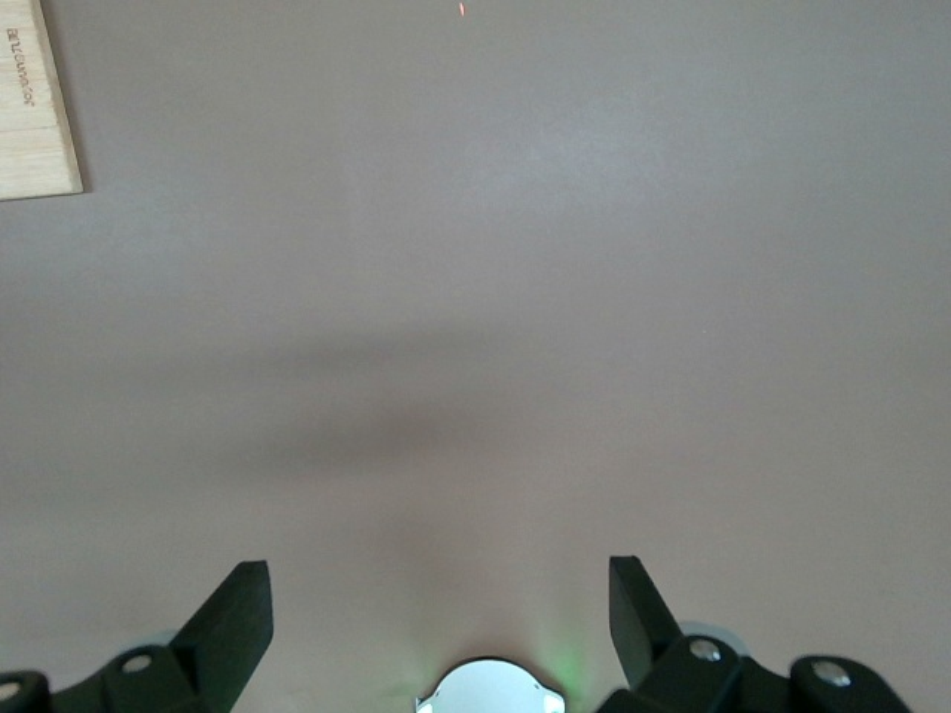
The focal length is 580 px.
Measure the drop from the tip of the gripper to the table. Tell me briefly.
The fingertips are 0.473 metres off the table.
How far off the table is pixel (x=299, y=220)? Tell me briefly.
Relative to the table, the height of pixel (x=299, y=220) is 0.000 metres.
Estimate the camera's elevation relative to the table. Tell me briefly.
The lens's height over the table is 0.620 metres.
